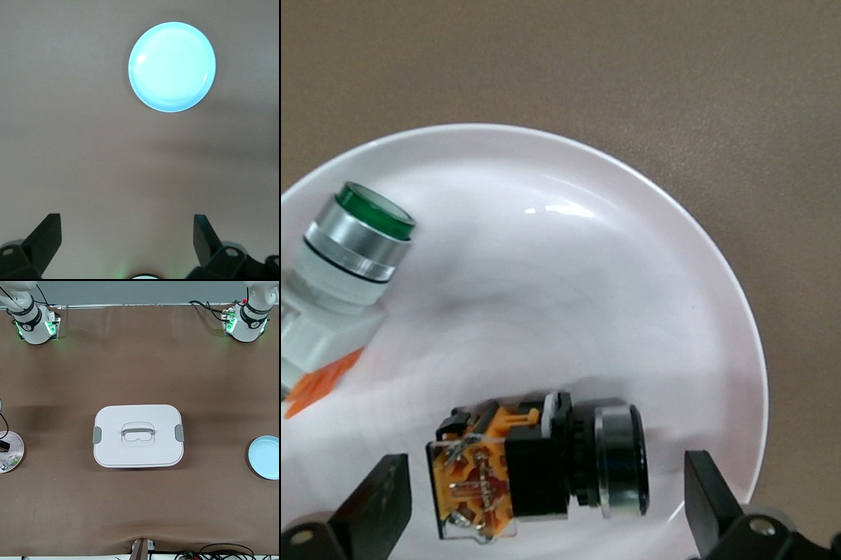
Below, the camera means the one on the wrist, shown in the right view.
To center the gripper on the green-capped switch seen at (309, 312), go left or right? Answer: left
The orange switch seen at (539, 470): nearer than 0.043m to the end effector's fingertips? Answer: yes
